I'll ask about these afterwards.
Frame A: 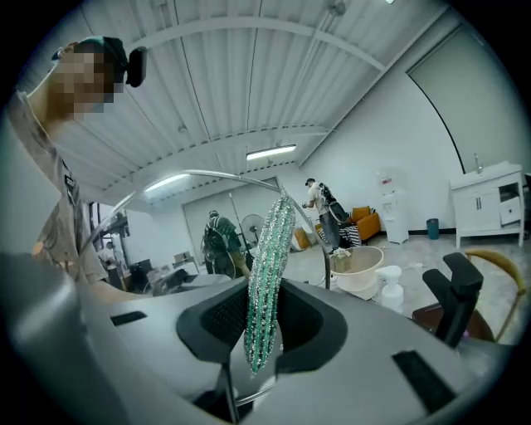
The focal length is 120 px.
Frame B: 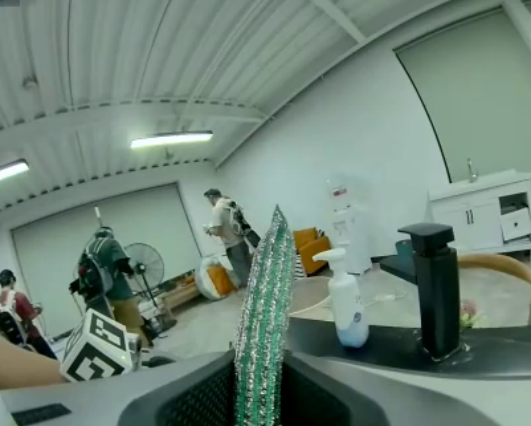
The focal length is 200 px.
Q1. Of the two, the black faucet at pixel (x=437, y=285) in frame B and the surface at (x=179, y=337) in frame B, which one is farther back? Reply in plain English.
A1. For the black faucet at pixel (x=437, y=285) in frame B versus the surface at (x=179, y=337) in frame B, the deeper object is the surface at (x=179, y=337) in frame B.

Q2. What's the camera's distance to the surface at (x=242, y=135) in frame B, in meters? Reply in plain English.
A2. From the lens, the surface at (x=242, y=135) in frame B is about 3.91 meters away.

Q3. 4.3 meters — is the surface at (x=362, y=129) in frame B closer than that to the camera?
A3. yes

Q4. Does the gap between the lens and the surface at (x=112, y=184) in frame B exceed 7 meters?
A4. no

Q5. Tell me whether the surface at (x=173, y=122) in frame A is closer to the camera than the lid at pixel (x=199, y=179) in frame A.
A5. yes

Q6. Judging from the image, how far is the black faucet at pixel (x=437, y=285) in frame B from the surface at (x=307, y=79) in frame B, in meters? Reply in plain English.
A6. The distance from the black faucet at pixel (x=437, y=285) in frame B to the surface at (x=307, y=79) in frame B is 3.22 meters.

